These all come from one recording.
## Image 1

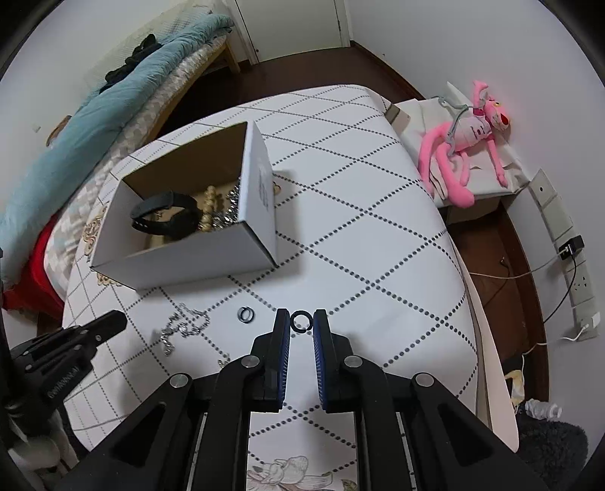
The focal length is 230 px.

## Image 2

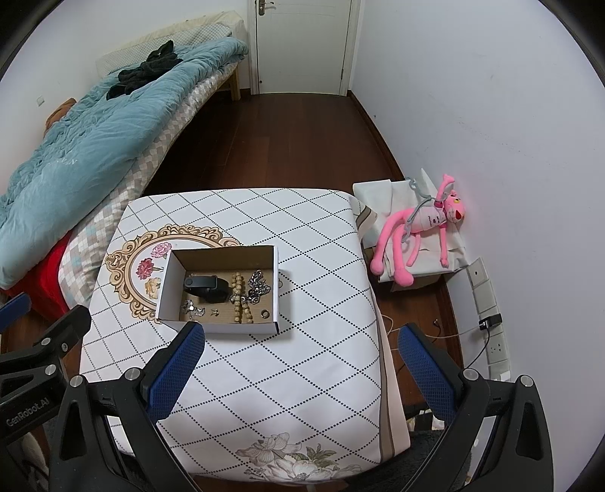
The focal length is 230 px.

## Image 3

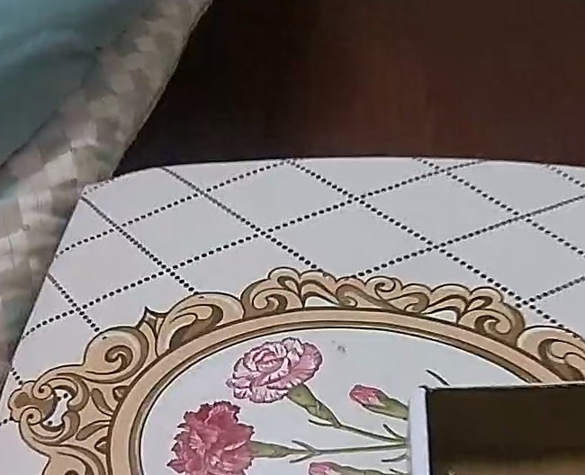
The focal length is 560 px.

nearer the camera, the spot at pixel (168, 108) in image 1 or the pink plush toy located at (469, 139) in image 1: The pink plush toy located at (469, 139) in image 1.
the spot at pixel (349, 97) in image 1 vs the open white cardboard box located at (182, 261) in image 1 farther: The spot at pixel (349, 97) in image 1.
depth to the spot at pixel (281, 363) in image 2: 0.331 m.
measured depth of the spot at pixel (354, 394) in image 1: 0.068 m.
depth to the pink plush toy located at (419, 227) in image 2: 0.755 m.
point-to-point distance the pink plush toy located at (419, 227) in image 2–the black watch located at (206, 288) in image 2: 0.720 m.
